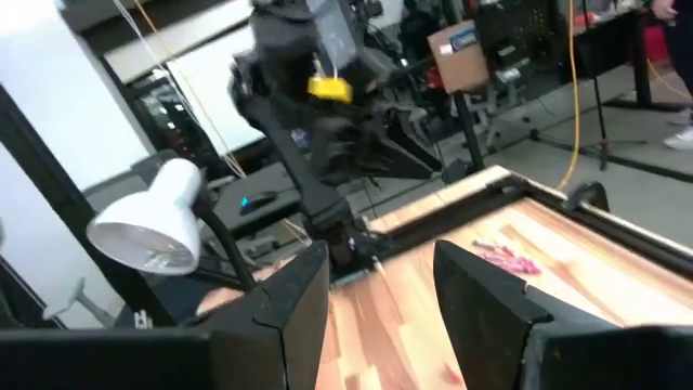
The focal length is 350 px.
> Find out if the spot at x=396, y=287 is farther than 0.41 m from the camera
yes
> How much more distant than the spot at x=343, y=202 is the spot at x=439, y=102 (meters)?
The spot at x=439, y=102 is farther by 2.82 m.
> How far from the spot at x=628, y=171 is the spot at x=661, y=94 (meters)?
~1.23 m
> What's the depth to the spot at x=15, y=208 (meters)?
About 2.29 m from the camera.
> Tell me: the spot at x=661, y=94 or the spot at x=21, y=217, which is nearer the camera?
The spot at x=21, y=217, I think.
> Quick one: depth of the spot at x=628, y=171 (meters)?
I'd estimate 2.09 m.
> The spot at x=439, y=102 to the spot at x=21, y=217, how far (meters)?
Just about 3.42 m.
